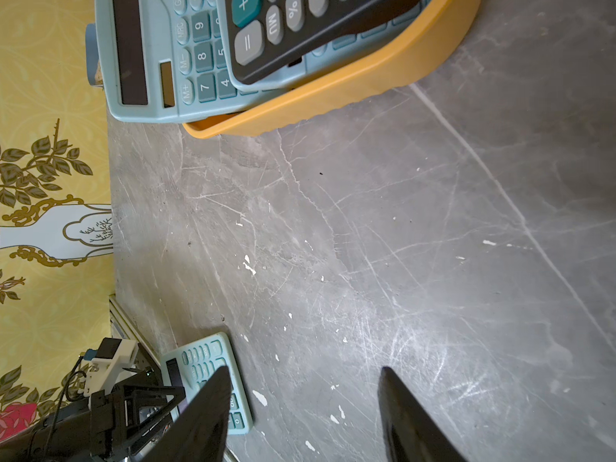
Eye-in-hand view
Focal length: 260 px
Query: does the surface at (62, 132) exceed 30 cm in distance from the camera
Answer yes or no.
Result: yes
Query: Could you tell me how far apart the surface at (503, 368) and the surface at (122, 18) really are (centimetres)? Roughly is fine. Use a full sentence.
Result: The actual distance between the surface at (503, 368) and the surface at (122, 18) is close to 36 cm.
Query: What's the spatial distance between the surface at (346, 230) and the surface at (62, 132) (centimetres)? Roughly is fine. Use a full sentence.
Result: From the surface at (346, 230) to the surface at (62, 132) it is 70 cm.
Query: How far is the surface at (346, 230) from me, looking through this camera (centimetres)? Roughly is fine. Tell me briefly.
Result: The camera depth at the surface at (346, 230) is 22 cm.
